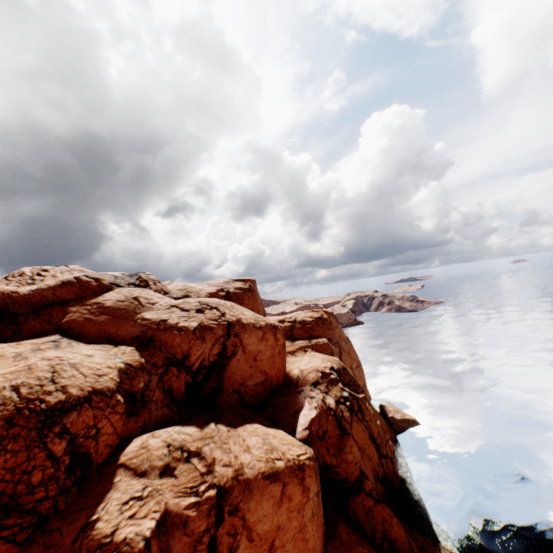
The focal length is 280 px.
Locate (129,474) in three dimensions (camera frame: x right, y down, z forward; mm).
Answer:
(-9049, 12181, 16984)

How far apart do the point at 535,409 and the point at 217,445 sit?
170ft

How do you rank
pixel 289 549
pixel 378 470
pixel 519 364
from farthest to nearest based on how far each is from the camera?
1. pixel 519 364
2. pixel 378 470
3. pixel 289 549

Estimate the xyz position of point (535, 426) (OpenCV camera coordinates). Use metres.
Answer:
(37.32, 21.62, 39.88)

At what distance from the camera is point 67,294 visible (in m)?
28.2

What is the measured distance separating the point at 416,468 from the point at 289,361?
21009 mm

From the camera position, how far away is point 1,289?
25.7m

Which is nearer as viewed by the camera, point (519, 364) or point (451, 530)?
point (451, 530)

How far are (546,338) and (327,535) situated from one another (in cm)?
8341

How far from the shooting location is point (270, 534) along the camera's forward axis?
1775 centimetres

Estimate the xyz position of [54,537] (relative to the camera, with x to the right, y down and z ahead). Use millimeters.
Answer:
(-11159, 13065, 13867)

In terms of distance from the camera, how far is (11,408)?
14.8 m

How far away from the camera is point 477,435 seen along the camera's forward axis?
40.2 metres

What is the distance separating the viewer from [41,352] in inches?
837

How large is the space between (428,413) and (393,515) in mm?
27624

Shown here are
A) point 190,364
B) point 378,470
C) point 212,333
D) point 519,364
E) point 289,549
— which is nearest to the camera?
point 289,549

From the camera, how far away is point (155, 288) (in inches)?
1321

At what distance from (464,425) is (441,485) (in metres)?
14.0

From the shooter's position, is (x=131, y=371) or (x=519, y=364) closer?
(x=131, y=371)

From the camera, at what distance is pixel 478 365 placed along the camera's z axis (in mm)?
63219

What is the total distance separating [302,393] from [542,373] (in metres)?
55.3

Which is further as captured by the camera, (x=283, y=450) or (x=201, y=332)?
(x=201, y=332)

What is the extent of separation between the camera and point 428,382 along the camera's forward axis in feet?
194
